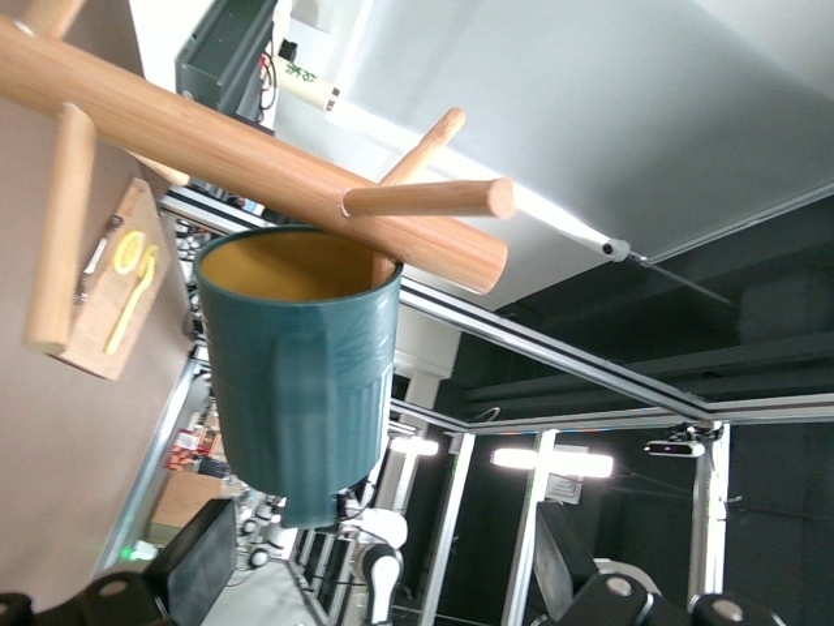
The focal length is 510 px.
pointing line of jaws within 4 centimeters of the cup
Options: Yes | No
No
How far ahead of the fingertips is the cup, measured along the gripper's pointing direction?
1.1 centimeters
